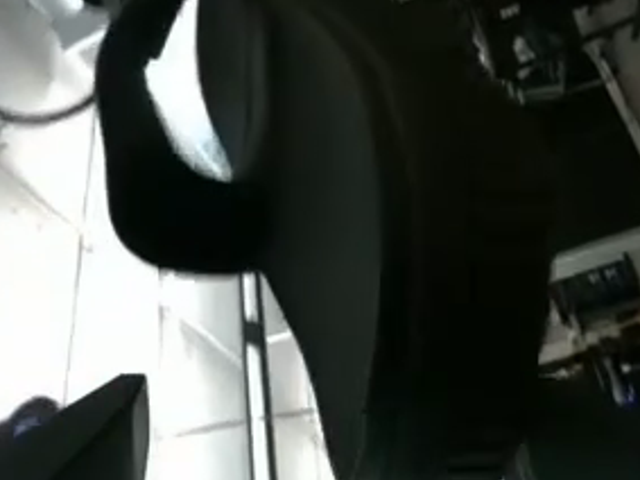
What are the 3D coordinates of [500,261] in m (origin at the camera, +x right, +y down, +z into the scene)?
(0.023, 0.003, 0.097)

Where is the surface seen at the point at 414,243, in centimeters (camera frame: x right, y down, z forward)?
(1.2, 0.1, 9.6)

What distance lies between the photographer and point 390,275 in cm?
9.8

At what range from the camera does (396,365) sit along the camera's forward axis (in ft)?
0.330

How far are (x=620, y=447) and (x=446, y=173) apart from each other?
39mm

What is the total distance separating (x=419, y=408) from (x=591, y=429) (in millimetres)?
23

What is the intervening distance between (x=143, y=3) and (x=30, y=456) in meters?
0.142

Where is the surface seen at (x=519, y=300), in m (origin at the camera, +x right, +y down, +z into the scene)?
(0.026, 0.008, 0.098)

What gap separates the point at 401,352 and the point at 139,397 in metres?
0.036

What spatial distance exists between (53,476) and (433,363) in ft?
0.168

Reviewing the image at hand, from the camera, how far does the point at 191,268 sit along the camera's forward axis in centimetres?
20.7

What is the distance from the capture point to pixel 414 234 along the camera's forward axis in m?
0.096

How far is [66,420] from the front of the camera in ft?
0.278

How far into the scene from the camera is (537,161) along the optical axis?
3.97 inches

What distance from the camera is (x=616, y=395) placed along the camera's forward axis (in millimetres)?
2972

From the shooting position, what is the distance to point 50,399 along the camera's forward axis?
2870 millimetres

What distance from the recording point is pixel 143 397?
100 millimetres
